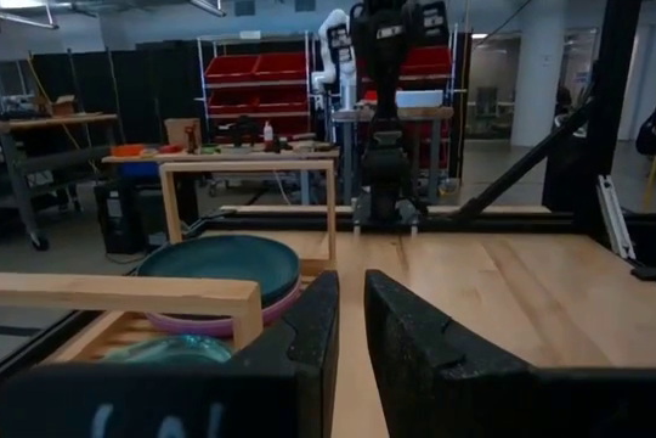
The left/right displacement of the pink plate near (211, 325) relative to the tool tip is 0.124 m left.
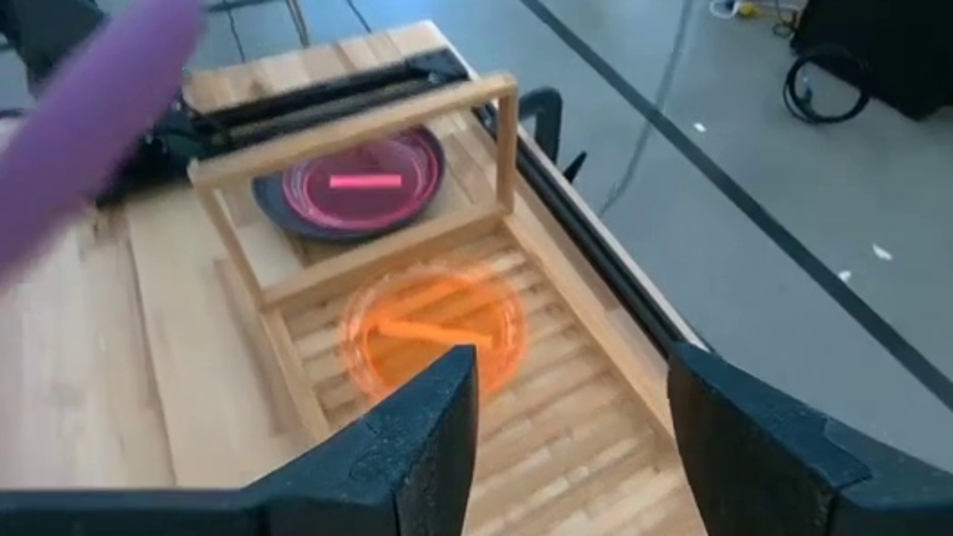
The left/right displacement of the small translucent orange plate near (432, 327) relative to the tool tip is 0.092 m left.
